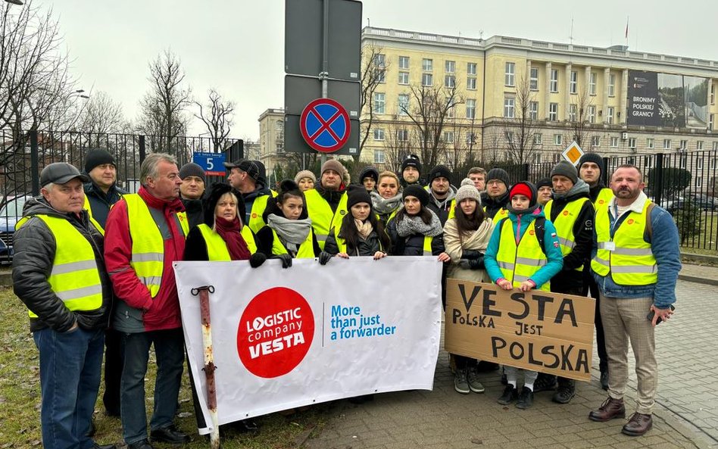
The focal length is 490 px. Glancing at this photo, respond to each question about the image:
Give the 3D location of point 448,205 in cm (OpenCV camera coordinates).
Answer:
(97, -21, 531)

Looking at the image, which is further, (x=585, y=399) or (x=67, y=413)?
(x=585, y=399)

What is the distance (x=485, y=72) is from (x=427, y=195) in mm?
77621

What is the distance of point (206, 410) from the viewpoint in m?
3.47

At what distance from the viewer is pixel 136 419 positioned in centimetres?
343

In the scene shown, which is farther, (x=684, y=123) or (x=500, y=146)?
(x=684, y=123)

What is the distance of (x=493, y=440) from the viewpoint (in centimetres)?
369

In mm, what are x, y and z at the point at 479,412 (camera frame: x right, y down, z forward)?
(1034, 1607, 4184)

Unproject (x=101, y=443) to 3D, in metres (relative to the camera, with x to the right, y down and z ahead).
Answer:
(-1.95, 1.66, 3.70)

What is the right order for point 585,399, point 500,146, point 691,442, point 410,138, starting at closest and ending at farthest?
point 691,442 < point 585,399 < point 410,138 < point 500,146

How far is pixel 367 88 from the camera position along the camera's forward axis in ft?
92.0

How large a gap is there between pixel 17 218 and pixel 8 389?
805 cm

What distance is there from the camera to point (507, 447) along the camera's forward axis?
11.8 feet

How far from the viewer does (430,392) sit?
4.62 m

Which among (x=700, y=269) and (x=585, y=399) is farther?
(x=700, y=269)

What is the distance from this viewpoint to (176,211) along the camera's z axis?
3584mm

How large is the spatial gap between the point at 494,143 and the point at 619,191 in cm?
5244

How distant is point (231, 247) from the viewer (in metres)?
3.73

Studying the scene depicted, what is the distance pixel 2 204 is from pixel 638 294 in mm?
11659

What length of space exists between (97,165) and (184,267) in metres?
1.54

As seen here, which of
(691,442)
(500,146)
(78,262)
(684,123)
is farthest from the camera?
(684,123)

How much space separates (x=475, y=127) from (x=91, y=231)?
73369 mm

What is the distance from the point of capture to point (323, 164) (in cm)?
555
